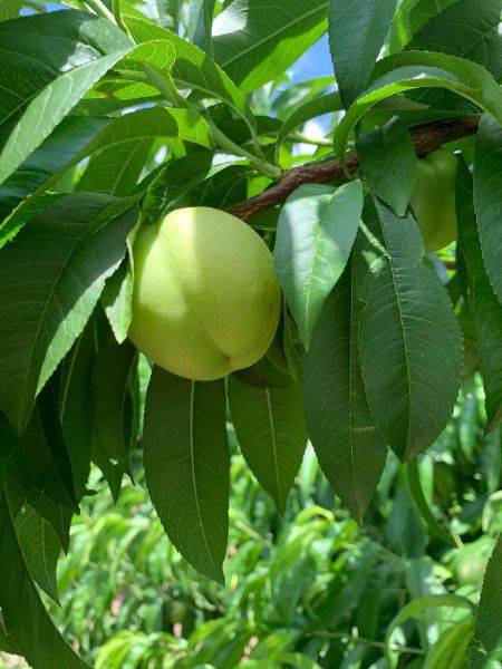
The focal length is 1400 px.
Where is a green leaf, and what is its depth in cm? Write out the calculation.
Position in the image: (341, 401)
Opposite edges: (346, 268), (359, 522)
Apparent size = sqrt((359 - 346)**2 + (522 - 268)**2) = 254 px
Real size ~ 9.5 cm
Depth = focal length * real size / apparent size = 1400 * 9.5 / 254 = 52.4 cm
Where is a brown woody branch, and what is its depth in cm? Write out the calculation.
Position in the image: (335, 167)
Opposite edges: (228, 210), (478, 118)
Apparent size = sqrt((478 - 228)**2 + (210 - 118)**2) = 266 px
Real size ~ 11.0 cm
Depth = focal length * real size / apparent size = 1400 * 11.0 / 266 = 57.9 cm
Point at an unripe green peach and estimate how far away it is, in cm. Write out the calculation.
Position in the image: (203, 293)
Opposite edges: (192, 209), (214, 378)
Apparent size = sqrt((214 - 192)**2 + (378 - 209)**2) = 170 px
Real size ~ 6.5 cm
Depth = focal length * real size / apparent size = 1400 * 6.5 / 170 = 53.5 cm
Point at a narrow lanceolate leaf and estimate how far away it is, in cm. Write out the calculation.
Position in the image: (405, 336)
Opposite edges: (380, 202), (418, 452)
Apparent size = sqrt((418 - 380)**2 + (452 - 202)**2) = 253 px
Real size ~ 9.1 cm
Depth = focal length * real size / apparent size = 1400 * 9.1 / 253 = 50.4 cm
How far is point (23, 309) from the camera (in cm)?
51.1
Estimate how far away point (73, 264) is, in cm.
52.2
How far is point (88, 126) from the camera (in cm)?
52.3
